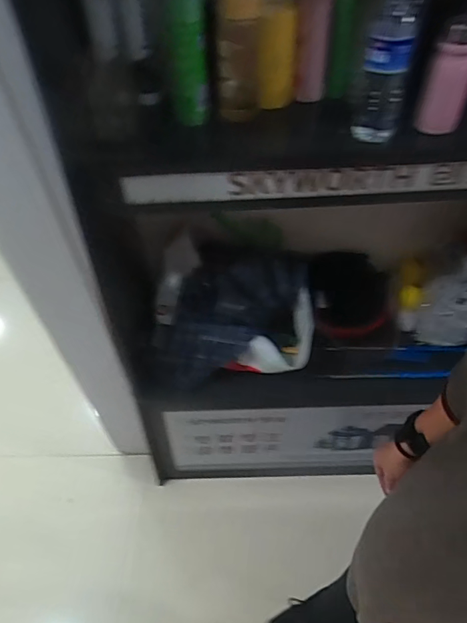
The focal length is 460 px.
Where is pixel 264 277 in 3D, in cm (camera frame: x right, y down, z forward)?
(7.9, -8.9, 117.7)

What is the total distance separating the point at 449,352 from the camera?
1.249 metres

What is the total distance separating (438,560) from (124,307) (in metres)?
0.963

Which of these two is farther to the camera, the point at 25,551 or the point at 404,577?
the point at 25,551

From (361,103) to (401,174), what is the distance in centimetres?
14.2

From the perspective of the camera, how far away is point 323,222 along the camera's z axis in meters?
1.176

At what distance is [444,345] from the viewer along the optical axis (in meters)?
1.267

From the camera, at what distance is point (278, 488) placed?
1.487 metres

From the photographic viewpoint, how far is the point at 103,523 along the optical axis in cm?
142.1

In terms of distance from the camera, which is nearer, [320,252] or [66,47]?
[66,47]

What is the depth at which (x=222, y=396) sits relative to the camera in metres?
1.225

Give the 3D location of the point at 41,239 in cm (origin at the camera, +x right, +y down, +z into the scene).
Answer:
(-34.0, -12.7, 80.7)

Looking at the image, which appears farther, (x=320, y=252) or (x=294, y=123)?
(x=320, y=252)

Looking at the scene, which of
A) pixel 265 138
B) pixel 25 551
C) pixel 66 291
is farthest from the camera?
pixel 25 551

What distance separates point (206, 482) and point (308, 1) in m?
1.318

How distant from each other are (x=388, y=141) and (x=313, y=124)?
13.4 centimetres

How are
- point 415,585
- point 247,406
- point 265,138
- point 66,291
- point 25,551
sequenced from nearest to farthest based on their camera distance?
point 415,585
point 265,138
point 66,291
point 247,406
point 25,551

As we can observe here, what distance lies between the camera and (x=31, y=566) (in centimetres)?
136.3

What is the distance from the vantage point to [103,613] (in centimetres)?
128.7

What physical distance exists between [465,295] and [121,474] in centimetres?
117.0

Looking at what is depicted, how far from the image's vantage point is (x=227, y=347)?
1.129m

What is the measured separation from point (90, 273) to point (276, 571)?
3.428 feet

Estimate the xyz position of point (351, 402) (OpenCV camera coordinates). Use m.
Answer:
(0.316, 0.243, 1.233)
